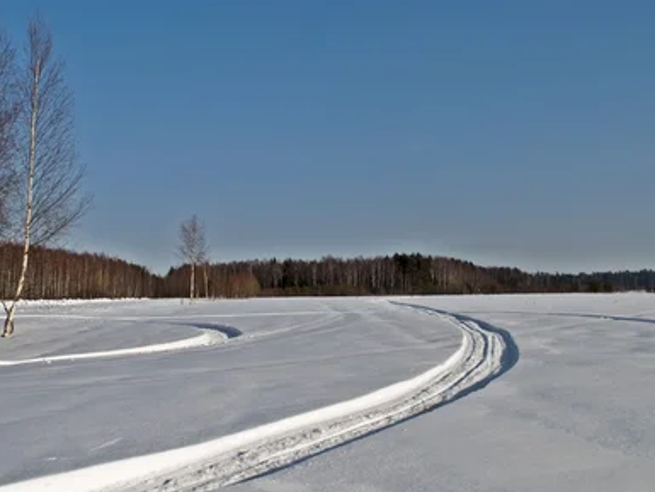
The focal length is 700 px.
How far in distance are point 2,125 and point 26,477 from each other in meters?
14.9

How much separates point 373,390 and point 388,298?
45441mm

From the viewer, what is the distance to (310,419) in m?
6.33

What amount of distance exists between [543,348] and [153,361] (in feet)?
23.5

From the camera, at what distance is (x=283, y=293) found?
76796 millimetres

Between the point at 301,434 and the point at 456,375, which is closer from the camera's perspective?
the point at 301,434

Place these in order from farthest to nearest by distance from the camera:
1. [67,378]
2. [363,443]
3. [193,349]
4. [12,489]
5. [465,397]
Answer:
[193,349]
[67,378]
[465,397]
[363,443]
[12,489]

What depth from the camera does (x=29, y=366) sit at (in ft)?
36.6

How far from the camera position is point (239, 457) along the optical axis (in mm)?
5140

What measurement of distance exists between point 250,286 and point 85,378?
223 feet

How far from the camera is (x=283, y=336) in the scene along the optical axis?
17.2 m

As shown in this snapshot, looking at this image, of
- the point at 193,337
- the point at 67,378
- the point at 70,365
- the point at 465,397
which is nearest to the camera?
the point at 465,397

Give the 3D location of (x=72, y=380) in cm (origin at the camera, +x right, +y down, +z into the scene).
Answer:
(-328, 173, 900)

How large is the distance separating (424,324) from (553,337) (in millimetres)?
5461

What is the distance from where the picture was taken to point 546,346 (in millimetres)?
13668

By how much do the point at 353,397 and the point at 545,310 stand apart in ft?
78.6

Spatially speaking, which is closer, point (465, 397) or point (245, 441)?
point (245, 441)

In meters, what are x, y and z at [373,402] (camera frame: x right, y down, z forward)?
(0.48, 1.63, 7.32)

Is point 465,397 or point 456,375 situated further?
point 456,375

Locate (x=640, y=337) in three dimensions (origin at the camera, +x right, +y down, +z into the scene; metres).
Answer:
(6.69, 1.97, 15.12)

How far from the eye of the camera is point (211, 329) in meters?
22.2

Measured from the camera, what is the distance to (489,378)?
9.29m

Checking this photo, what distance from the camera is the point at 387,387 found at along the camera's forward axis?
26.1 feet
